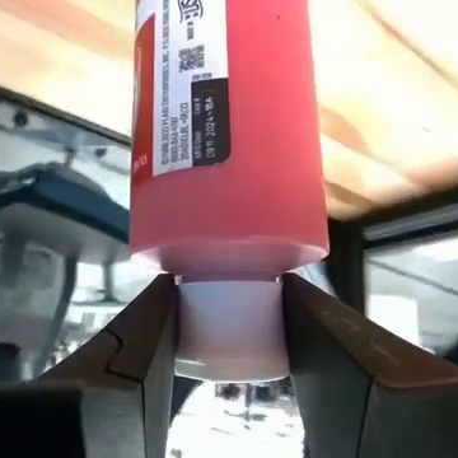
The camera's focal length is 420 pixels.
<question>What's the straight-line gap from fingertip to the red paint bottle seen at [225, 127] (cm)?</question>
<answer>4.4</answer>
